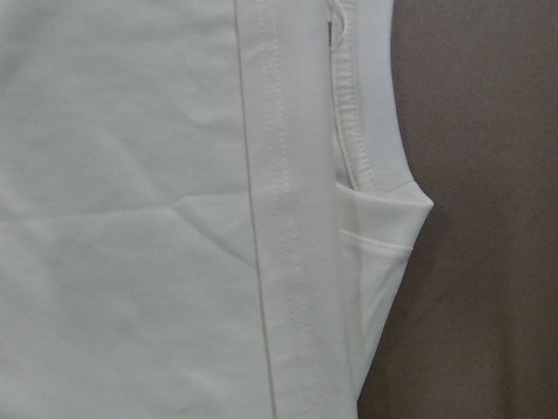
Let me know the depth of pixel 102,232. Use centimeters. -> 23.3 centimetres
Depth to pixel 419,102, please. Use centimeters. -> 22.3 centimetres
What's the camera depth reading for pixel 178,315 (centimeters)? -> 22.7 centimetres
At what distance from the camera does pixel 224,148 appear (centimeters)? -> 23.0 centimetres
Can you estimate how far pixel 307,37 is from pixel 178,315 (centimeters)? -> 14.7 centimetres
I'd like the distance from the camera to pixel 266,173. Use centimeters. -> 22.6 centimetres
